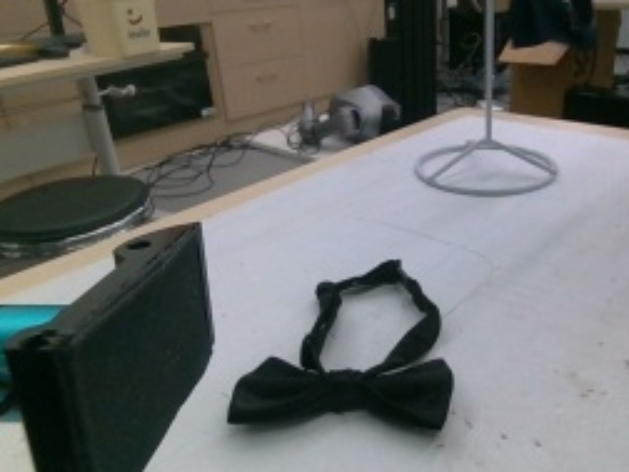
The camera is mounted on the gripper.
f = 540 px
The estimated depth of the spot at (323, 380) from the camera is 252 millimeters.
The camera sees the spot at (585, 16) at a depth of 354 millimeters.
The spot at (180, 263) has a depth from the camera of 80 millimeters.
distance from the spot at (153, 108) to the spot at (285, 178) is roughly 2380 millimeters
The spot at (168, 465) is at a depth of 240 millimeters.
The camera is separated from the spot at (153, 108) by 2793 millimeters.
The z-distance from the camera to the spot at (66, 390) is 58 millimeters.
